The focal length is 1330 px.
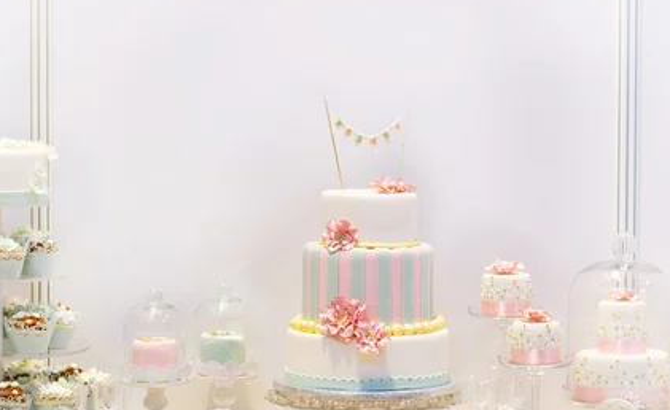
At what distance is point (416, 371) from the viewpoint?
155 inches

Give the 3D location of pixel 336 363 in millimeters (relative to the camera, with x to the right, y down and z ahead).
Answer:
(5, 468, 3932)

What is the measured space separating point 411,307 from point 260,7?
3.69ft

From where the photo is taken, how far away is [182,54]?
436cm

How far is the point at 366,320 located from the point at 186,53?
1.11 meters

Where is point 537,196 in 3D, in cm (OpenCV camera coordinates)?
(66, -3, 435)

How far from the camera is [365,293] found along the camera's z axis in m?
3.94

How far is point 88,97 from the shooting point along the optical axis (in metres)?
4.36

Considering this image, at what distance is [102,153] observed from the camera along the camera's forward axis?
436cm

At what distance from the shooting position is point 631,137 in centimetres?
433

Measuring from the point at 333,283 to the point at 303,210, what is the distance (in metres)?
0.46

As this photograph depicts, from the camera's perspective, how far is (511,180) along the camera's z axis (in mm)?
4348

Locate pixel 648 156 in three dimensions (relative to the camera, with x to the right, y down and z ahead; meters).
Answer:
(1.02, -0.16, 4.34)

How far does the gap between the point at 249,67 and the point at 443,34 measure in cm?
64

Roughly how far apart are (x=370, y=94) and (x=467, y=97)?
0.32m

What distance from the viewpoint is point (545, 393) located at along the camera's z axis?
14.3 ft

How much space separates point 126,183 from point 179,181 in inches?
6.8

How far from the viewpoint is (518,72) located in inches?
171
